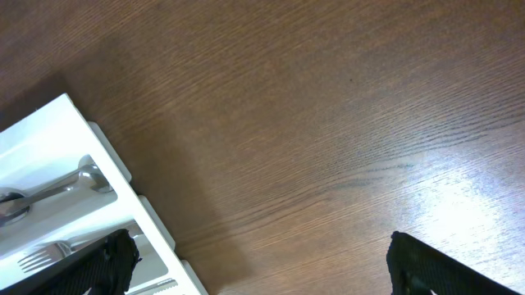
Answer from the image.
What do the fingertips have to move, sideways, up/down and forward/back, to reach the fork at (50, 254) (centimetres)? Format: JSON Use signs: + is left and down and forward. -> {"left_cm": 30.5, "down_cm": 23.0, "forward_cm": 20.8}
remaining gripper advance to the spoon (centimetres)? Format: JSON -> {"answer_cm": 22.2}
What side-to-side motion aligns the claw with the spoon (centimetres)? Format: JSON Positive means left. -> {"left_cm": 22.7}
